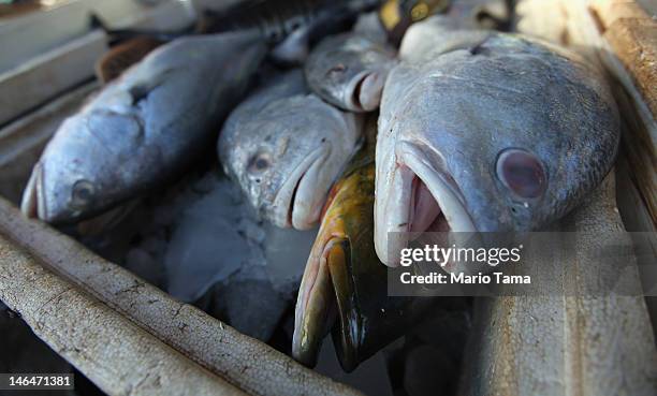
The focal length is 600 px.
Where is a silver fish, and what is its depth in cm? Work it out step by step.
Pixel: (142, 127)
Edges: (28, 215), (258, 37)
Size in pixels = sqrt((258 - 28)^2 + (215 - 37)^2) = 291 px
Physical size: about 27.8 cm
Depth = focal length * physical size / size in pixels = 600 * 27.8 / 291 = 57.3 cm
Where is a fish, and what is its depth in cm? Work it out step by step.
Pixel: (350, 277)
Edges: (346, 369), (369, 118)
Size in pixels = sqrt((369 - 346)^2 + (369 - 118)^2) = 252 px
Physical size: about 16.5 cm
Depth = focal length * physical size / size in pixels = 600 * 16.5 / 252 = 39.3 cm
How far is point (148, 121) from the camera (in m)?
0.57
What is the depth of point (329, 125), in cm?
50.1
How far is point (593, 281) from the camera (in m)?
0.34
